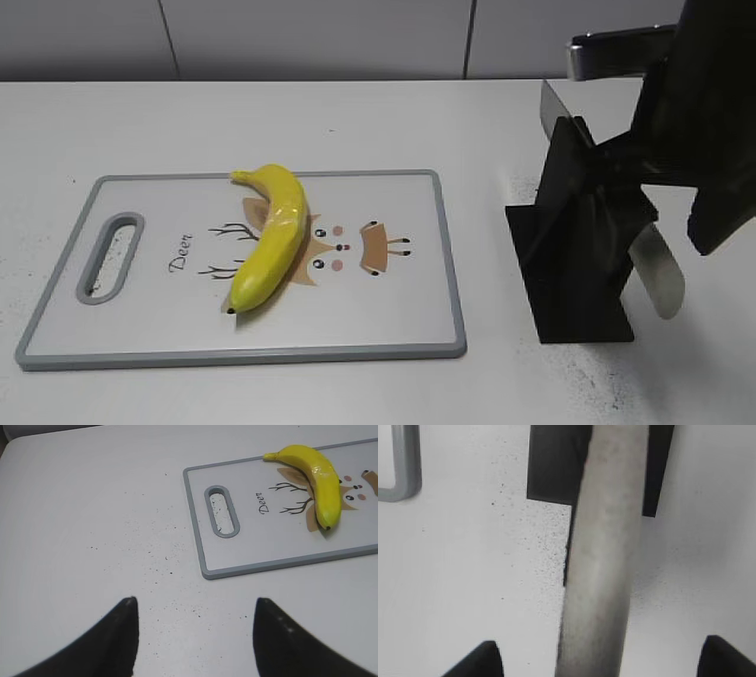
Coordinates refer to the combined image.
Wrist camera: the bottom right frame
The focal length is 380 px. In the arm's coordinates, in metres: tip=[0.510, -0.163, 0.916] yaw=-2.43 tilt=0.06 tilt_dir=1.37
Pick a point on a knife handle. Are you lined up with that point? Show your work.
Knife handle: at (594, 597)
Where the gripper would land: (603, 670)
Error right in the image ≈ -0.002 m
Error up in the image ≈ 0.031 m
Image right, in the arm's axes = (cos(yaw), sin(yaw)) = (cos(-2.43), sin(-2.43)) = (-0.757, -0.653)
Image up, in the arm's axes = (-sin(yaw), cos(yaw)) = (0.653, -0.757)
Move = error right × image right + error up × image up = -0.002 × (-0.757, -0.653) + 0.031 × (0.653, -0.757) = (0.022, -0.022) m
New position = tip + move = (0.510, -0.163) + (0.022, -0.022) = (0.532, -0.185) m
Distance to move = √(0.022² + (-0.022)²) = 0.031 m
Lined up (within 0.02 m)? 0.031 ≥ 0.02, so no
